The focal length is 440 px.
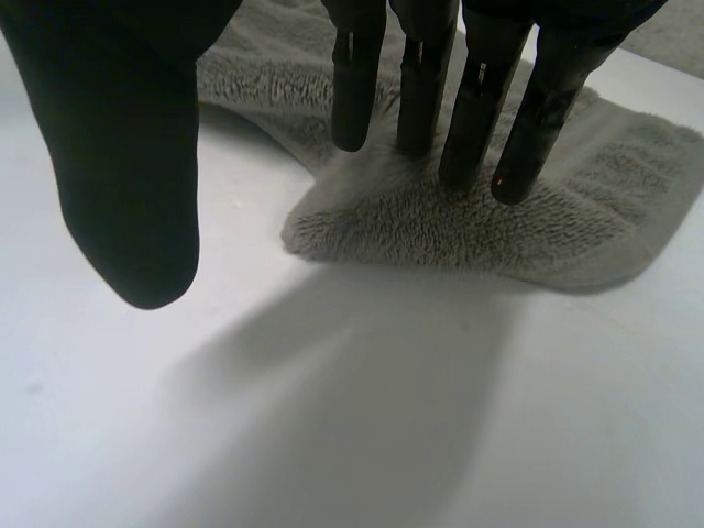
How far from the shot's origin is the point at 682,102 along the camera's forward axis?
1.618 feet

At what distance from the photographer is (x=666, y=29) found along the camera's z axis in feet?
1.794

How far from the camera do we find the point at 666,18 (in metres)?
0.542
